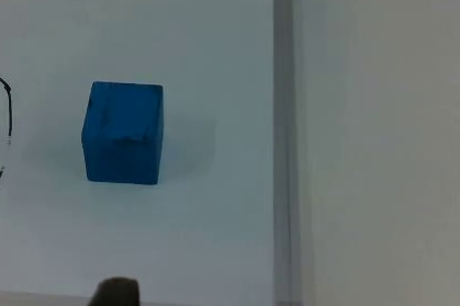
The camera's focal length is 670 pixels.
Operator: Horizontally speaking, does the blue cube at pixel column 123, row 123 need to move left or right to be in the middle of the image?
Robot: right
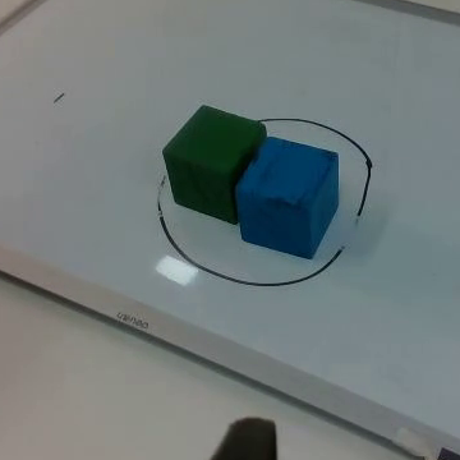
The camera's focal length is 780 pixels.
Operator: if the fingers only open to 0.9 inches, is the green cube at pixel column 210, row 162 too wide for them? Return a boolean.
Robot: True
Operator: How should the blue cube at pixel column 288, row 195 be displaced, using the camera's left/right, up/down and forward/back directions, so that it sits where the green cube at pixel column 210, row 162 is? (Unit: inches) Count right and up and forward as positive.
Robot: (-1.9, 0.9, 0.9)
